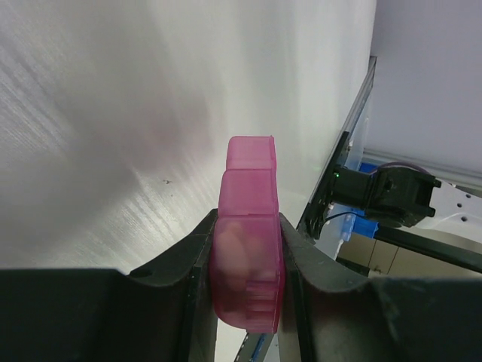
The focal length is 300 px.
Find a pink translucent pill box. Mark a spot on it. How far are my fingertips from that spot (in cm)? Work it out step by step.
Where the fingertips would meet: at (246, 219), depth ~ 14.9 cm
Pink translucent pill box: at (246, 267), depth ~ 9.3 cm
Ahead = object depth - fingertip depth = 9.3 - 14.9 = -5.6 cm
Right of the fingertips ~ 0.0 cm
Down from the fingertips ~ 0.8 cm
Total distance = sqrt(ahead**2 + right**2 + down**2) = sqrt((-5.6)**2 + 0.0**2 + 0.8**2) = 5.7 cm
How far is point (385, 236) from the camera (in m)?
4.29
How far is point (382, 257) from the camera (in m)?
4.65
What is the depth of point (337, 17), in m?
0.32
